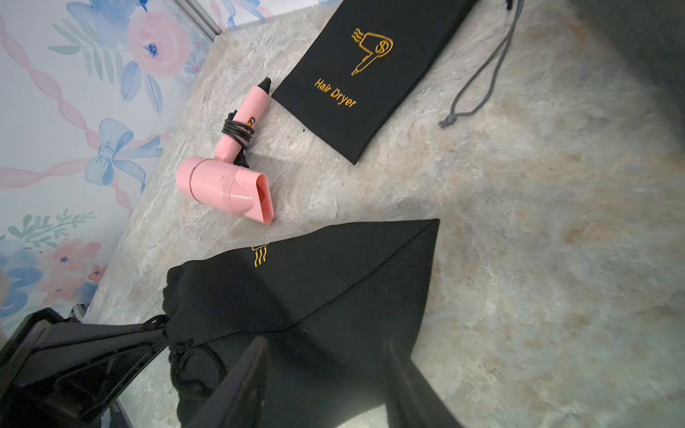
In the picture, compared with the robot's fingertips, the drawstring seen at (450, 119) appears higher.
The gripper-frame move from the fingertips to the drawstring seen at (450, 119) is 13 cm to the right, 6 cm up and 22 cm forward.
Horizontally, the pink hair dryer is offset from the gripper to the left.
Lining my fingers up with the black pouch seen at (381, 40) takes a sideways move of 7 cm to the right.
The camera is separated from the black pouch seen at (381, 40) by 34 cm.
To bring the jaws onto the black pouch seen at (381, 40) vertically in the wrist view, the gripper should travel 14 cm up.
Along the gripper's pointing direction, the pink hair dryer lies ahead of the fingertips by 25 cm.
